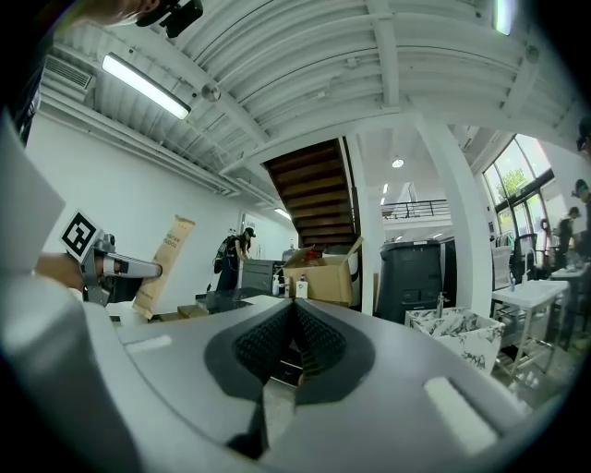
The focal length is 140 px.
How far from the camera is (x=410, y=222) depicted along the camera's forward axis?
4.92m

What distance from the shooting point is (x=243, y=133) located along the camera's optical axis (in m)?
1.72

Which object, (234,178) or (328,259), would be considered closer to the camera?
(328,259)

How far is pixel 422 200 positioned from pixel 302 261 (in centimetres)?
664.4

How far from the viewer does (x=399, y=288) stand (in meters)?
1.02

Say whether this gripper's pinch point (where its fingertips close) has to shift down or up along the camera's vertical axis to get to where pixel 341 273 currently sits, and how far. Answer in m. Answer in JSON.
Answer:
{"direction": "down", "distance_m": 0.256}

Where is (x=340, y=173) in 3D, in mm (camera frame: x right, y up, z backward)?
(695, 946, -2061)

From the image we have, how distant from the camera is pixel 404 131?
3095mm

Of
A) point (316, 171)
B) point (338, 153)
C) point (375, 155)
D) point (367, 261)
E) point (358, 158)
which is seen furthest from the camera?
point (375, 155)

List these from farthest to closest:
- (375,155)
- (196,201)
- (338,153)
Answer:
(375,155) > (196,201) > (338,153)

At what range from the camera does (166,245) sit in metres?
0.21

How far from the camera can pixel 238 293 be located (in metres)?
1.12

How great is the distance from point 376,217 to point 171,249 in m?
2.66

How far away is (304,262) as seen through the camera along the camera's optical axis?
1.51 meters

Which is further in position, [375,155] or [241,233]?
[375,155]

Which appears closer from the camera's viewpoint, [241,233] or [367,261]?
[367,261]

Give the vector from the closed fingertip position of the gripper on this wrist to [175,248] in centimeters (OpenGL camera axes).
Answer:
(-23.2, 2.3, -11.9)

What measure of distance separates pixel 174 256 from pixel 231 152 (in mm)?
2461

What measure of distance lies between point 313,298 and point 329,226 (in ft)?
6.77

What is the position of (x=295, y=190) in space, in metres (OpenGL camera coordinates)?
(-0.009, 0.754, -2.438)

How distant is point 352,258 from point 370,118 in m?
1.76

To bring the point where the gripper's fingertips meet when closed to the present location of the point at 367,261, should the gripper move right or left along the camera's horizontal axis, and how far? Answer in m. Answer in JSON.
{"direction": "right", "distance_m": 0.625}

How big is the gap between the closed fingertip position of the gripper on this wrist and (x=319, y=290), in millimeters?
1045

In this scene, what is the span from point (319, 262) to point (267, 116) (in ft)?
6.38

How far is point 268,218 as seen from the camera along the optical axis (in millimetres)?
4101

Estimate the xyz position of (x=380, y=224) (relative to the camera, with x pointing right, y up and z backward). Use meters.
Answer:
(1.480, 0.154, -2.227)

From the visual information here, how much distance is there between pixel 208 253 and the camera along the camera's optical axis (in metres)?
2.53
